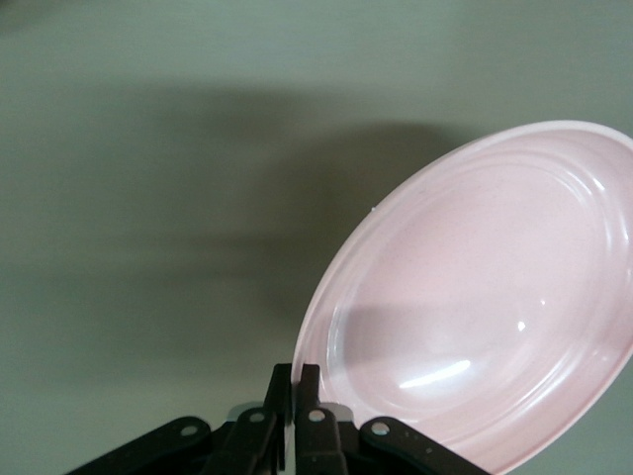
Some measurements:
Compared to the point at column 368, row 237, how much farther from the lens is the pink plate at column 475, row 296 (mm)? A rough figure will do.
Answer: 30
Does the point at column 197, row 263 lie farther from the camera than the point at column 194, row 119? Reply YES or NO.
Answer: YES
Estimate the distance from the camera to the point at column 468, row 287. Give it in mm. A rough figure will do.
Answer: 164
